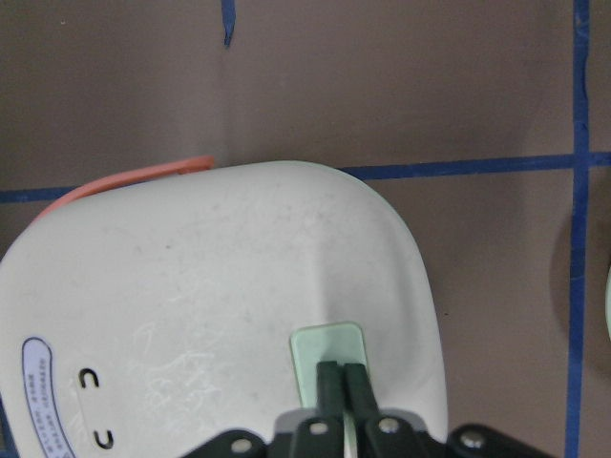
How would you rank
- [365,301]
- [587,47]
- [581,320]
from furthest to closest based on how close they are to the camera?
[581,320]
[587,47]
[365,301]

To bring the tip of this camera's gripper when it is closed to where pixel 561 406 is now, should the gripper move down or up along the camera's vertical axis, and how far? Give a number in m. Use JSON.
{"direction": "down", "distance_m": 0.078}

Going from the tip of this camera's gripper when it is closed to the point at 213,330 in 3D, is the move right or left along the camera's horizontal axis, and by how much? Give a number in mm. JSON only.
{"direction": "left", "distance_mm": 46}

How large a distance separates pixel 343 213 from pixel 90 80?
0.942 feet

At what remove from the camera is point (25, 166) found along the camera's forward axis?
36.3 cm

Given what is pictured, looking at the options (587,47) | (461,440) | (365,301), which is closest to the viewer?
(461,440)

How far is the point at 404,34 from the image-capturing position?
311 millimetres

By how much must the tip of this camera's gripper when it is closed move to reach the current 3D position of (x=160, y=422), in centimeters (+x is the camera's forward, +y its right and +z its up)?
(0.6, -6.7, -1.4)

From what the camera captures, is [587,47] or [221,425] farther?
[587,47]

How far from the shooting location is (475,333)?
13.16 inches

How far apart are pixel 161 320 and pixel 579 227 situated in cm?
29.2

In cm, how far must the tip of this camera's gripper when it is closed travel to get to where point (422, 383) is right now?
3.0

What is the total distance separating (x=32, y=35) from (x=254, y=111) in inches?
7.44

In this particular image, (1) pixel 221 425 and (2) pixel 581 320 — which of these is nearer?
(1) pixel 221 425

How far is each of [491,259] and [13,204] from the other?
38.5 cm

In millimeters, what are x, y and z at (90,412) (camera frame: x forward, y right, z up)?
(170, -85, -72)

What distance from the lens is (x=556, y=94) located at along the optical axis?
11.95 inches

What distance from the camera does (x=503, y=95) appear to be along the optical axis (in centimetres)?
30.8

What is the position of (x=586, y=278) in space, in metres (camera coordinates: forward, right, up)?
(0.318, 0.199, -0.038)

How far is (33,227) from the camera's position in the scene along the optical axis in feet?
0.569

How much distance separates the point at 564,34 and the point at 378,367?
10.73 inches

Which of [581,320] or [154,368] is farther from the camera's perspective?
[581,320]

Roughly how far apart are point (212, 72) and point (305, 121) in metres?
0.080

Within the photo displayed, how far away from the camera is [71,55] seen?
344 mm

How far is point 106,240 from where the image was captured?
0.162 m

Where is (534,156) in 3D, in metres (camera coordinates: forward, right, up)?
(0.311, 0.157, 0.050)

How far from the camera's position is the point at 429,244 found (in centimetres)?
32.9
